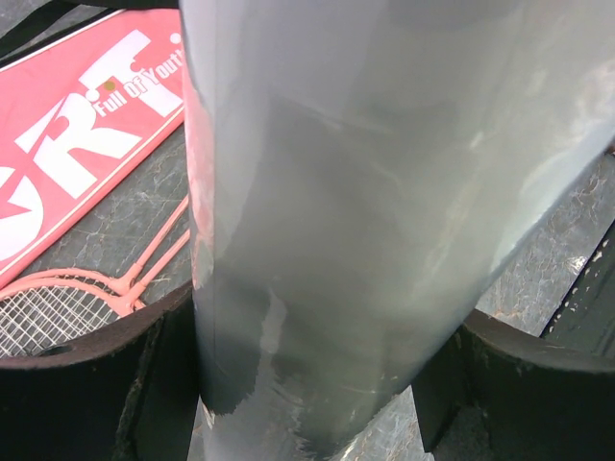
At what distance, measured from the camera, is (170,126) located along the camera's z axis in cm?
38.1

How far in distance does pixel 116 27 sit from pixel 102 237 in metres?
0.235

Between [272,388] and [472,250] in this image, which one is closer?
[472,250]

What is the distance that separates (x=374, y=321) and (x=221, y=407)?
63mm

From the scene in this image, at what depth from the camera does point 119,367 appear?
7.0 cm

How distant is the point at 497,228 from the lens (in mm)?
60

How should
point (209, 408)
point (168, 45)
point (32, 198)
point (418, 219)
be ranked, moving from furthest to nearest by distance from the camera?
point (168, 45) → point (32, 198) → point (209, 408) → point (418, 219)

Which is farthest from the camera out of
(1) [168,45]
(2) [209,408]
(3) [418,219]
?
(1) [168,45]

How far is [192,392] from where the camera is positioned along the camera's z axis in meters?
0.110

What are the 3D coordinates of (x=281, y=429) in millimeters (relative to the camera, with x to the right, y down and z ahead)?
(-8, 52, 99)

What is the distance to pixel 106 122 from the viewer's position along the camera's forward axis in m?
0.375

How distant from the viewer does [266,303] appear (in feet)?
0.232

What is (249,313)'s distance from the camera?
75mm

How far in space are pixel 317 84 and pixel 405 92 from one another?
11mm

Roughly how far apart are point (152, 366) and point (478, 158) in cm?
7.7

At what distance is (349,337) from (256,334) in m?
0.019

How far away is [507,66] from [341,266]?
0.118 ft

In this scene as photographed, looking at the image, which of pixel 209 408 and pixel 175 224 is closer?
pixel 209 408

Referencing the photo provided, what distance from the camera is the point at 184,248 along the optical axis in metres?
0.354

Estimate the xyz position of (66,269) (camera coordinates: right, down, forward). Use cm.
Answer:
(-22.5, 3.4, 34.0)

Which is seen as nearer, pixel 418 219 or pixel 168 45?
pixel 418 219

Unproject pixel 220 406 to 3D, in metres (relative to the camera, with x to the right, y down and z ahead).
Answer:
(-0.027, 0.050, 0.108)

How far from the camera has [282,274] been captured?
2.58 inches
